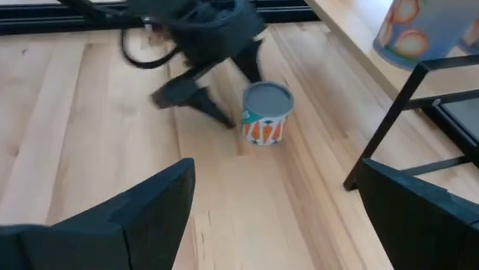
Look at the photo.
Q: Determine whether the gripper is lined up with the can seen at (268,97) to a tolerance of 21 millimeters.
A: nope
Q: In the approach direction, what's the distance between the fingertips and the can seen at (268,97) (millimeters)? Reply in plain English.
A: Something like 240 millimeters.
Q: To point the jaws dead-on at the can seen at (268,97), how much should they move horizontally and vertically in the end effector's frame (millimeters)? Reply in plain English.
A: It's 5 millimeters right and 37 millimeters down in the gripper's frame.
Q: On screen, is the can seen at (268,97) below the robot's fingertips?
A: Nope.
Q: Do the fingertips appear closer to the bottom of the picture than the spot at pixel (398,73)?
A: Yep.
